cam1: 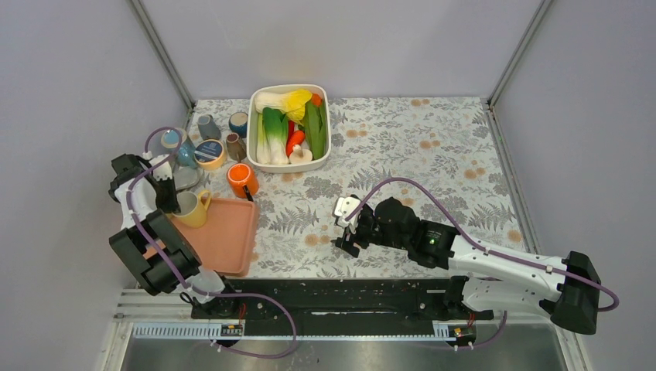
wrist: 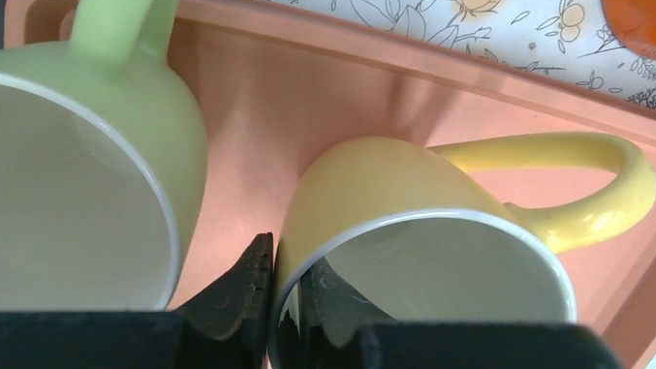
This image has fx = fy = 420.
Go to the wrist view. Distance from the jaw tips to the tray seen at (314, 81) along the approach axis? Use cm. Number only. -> 7.8
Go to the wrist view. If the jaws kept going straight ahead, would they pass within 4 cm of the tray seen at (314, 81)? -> Yes.
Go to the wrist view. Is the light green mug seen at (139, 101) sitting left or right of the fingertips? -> left
